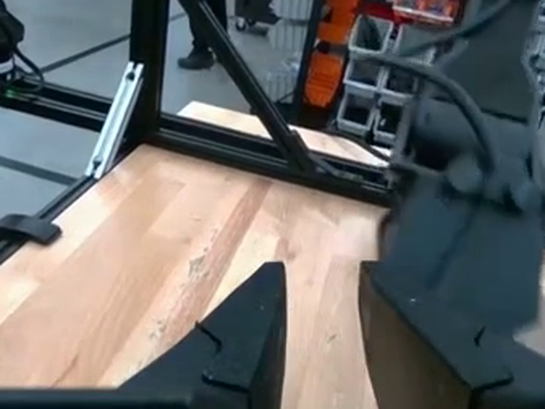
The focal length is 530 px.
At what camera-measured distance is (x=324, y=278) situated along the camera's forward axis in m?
0.518

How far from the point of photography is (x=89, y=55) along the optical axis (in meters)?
3.374

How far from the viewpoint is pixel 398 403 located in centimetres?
8.3

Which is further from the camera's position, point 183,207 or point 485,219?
point 183,207

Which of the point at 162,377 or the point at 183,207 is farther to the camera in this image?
the point at 183,207

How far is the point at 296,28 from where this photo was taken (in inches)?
104.25

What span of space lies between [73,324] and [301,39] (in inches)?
96.35

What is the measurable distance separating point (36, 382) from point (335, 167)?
0.447 metres

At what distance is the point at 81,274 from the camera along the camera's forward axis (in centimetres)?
46.6

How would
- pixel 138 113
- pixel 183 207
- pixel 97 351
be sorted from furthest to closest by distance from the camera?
pixel 138 113 > pixel 183 207 > pixel 97 351

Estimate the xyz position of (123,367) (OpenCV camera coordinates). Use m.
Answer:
(-0.110, 0.120, 0.387)

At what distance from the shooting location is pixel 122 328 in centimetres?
41.9

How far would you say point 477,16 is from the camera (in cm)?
29.0

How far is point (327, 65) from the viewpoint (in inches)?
102.56

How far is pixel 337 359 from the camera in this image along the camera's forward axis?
0.431m

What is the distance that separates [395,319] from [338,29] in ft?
8.445

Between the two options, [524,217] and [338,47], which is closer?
[524,217]

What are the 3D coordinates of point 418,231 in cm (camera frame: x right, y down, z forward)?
(5.8, 1.1, 20.9)

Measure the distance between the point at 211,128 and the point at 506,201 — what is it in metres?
0.562

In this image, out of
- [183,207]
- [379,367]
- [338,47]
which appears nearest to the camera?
[379,367]

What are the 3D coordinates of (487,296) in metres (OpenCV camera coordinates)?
(0.082, 0.035, 0.202)

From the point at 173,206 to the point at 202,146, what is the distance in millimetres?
129

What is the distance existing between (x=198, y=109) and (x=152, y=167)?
0.192 meters
